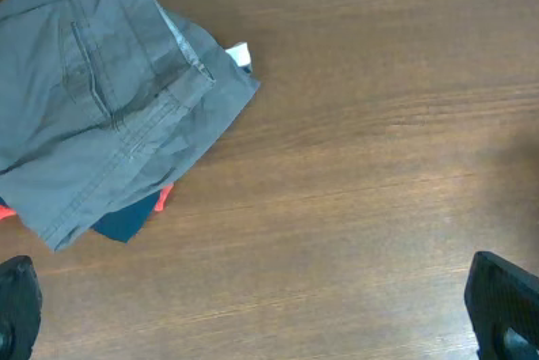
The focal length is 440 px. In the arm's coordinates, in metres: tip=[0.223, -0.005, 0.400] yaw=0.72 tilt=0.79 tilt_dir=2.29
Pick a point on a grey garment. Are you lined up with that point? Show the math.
Grey garment: pixel (87, 91)
Where the gripper would land if it went straight down: (253, 276)
Offset right in the picture ≈ -0.167 m
Offset up in the picture ≈ 0.173 m
Picture right, in the arm's axes = (cos(yaw), sin(yaw)) = (cos(0.72), sin(0.72)) = (0.752, 0.659)
Picture up, in the arm's axes = (-sin(yaw), cos(yaw)) = (-0.659, 0.752)
Move = offset right × picture right + offset up × picture up = -0.167 × (0.752, 0.659) + 0.173 × (-0.659, 0.752) = (-0.240, 0.020) m
New position = tip + move = (0.223, -0.005) + (-0.240, 0.020) = (-0.017, 0.015) m
Length of the move = √((-0.240)² + 0.020²) = 0.241 m
Lined up (within 0.02 m)? 0.241 ≥ 0.02, so no
